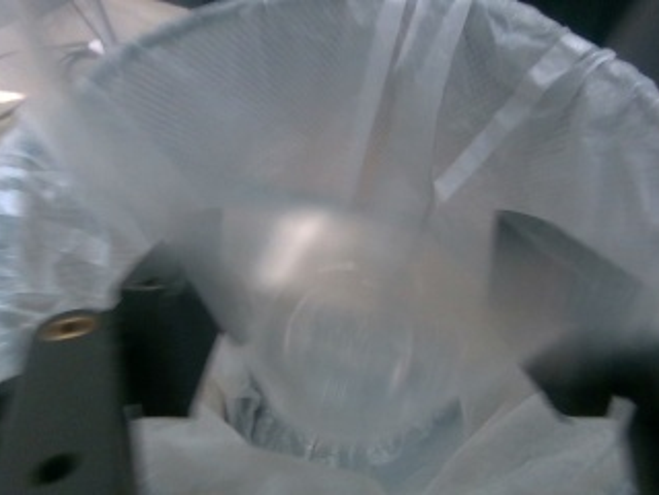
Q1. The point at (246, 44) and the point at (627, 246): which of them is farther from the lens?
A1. The point at (246, 44).

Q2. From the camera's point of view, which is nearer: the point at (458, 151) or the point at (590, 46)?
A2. The point at (590, 46).

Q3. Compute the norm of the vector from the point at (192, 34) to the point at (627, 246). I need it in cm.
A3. 20.1 centimeters.

